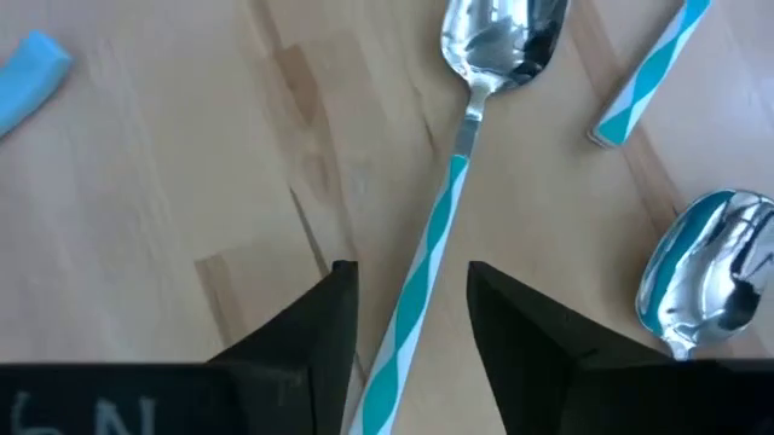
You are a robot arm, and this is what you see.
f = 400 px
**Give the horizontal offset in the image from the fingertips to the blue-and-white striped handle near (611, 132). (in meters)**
Right: 0.068 m

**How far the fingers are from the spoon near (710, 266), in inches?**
3.8 in

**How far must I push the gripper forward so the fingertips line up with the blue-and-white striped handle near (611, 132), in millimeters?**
42 mm

